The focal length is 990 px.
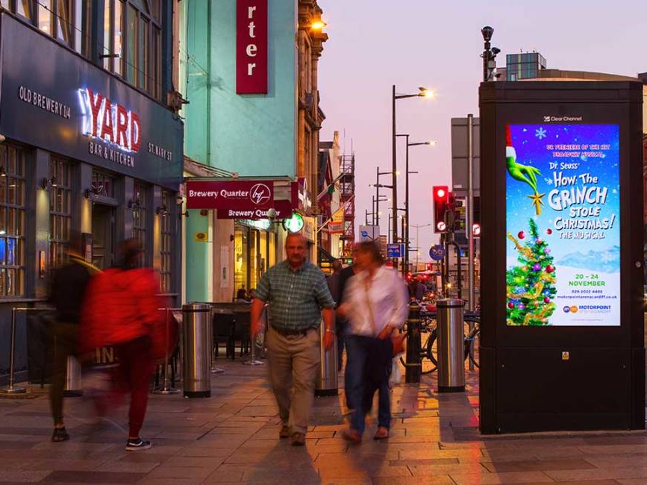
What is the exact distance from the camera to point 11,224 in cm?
1401

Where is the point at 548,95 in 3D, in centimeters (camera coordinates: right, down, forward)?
(204, -134, 895)

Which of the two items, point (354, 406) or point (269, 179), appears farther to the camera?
point (269, 179)

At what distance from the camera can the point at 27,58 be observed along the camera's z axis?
13.9 metres

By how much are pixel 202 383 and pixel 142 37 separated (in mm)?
10347

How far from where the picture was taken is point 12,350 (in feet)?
42.2

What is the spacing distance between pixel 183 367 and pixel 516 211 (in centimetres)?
537

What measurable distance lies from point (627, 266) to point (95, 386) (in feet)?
15.9

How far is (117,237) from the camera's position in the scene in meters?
18.6

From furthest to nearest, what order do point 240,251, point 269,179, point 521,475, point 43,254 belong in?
point 240,251 → point 269,179 → point 43,254 → point 521,475

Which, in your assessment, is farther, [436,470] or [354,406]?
[354,406]

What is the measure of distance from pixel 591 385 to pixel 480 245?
1.62m

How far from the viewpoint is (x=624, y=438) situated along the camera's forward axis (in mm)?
8788

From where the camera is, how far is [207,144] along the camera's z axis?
3339 centimetres

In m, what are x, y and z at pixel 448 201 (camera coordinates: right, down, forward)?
(3.13, -1.02, 24.85)

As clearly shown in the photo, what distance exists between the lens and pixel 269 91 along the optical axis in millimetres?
35135

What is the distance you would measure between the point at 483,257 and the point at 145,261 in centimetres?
1239

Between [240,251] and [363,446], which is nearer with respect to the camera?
[363,446]

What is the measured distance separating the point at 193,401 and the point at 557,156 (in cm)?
562

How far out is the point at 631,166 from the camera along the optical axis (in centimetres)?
903

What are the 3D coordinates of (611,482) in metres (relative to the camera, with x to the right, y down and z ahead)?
(2.03, 1.69, 6.95)

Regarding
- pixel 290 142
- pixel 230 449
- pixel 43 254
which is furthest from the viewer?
pixel 290 142

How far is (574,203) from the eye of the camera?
8991 mm
